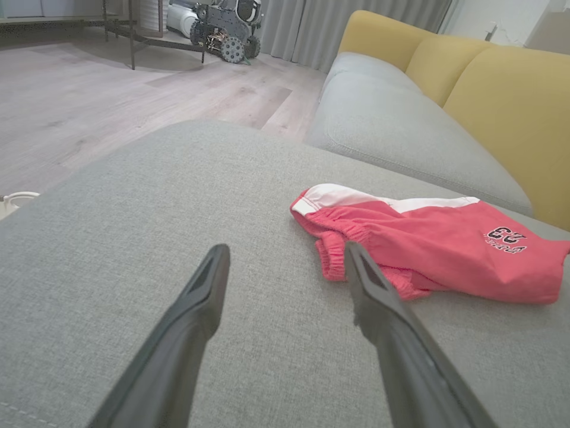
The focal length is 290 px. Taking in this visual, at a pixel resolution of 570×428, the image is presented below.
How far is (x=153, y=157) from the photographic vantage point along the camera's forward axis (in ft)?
1.177

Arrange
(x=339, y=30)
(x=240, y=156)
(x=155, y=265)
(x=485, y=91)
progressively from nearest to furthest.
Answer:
(x=155, y=265), (x=240, y=156), (x=485, y=91), (x=339, y=30)

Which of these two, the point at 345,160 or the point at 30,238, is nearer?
the point at 30,238

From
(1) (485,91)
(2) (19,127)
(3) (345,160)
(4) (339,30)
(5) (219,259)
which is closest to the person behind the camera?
(5) (219,259)

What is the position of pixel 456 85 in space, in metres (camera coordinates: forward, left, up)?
(1.446, -0.848, 0.637)

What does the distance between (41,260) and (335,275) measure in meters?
0.224

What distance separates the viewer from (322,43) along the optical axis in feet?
10.837

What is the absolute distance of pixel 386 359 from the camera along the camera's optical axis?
0.229 feet

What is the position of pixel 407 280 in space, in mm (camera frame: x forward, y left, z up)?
(226, -97, -52)

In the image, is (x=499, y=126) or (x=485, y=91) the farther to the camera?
(x=485, y=91)

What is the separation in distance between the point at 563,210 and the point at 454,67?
3.882 feet

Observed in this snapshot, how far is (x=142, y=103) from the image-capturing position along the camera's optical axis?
140.2cm

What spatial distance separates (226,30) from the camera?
2632 mm

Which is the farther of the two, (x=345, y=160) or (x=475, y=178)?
(x=475, y=178)

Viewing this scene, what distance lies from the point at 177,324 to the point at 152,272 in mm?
168

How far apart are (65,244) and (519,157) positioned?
108.7 centimetres

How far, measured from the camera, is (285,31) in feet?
10.818

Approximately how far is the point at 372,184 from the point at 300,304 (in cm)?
25.2

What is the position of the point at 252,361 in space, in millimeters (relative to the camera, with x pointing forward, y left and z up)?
(189, 22, -98)

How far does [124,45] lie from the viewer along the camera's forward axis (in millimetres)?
2162

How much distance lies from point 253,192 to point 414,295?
0.194 meters

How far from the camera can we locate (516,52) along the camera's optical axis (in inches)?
44.15

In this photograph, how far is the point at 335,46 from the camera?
330.3cm
